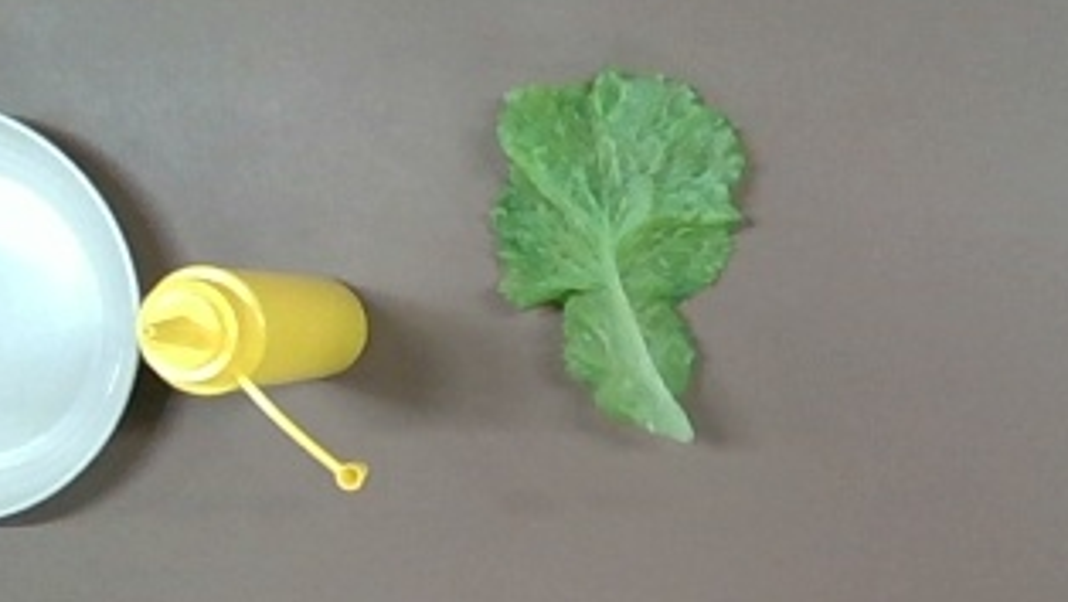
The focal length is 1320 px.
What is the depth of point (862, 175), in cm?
60.5
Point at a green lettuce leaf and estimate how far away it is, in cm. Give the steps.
Pixel: (617, 215)
Edge pixels: (603, 408), (625, 75)
Size in pixels = √((625 - 603)² + (408 - 75)²) = 334 px
Physical size ≈ 15.1 cm
Distance from the camera = focal length · physical size / size in pixels = 1320 · 15.1 / 334 = 59.7 cm
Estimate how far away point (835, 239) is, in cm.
60.9
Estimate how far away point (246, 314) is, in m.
0.48
